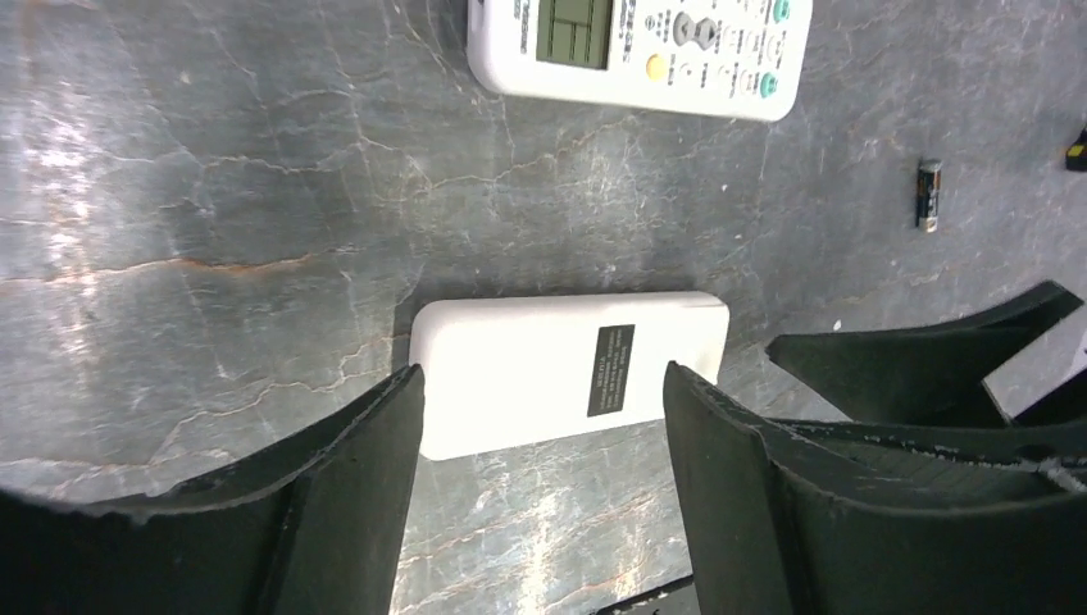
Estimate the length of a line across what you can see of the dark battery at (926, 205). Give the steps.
Physical span ≈ 4.3 cm
Edge pixels: (925, 231), (930, 159)
Apparent span = √((930 − 925)² + (231 − 159)²) = 72 px
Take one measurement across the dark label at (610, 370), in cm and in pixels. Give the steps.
Physical span ≈ 3.5 cm
Edge pixels: (604, 412), (617, 326)
Apparent span = √((617 − 604)² + (412 − 326)²) = 87 px
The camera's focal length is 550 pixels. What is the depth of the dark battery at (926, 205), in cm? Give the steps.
Distance = focal length × physical span ÷ apparent span = 550 × 4.3 ÷ 72 = 32.8 cm
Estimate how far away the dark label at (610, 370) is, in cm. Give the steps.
Distance = focal length × physical span ÷ apparent span = 550 × 3.5 ÷ 87 = 22.1 cm
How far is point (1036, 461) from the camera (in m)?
0.148
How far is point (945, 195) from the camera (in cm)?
33.5
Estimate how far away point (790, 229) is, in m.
0.269
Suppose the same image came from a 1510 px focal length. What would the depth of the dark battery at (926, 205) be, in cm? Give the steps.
Distance = focal length × physical span ÷ apparent span = 1510 × 4.3 ÷ 72 = 90.2 cm
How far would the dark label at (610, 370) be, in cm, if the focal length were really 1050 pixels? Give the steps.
Distance = focal length × physical span ÷ apparent span = 1050 × 3.5 ÷ 87 = 42.2 cm
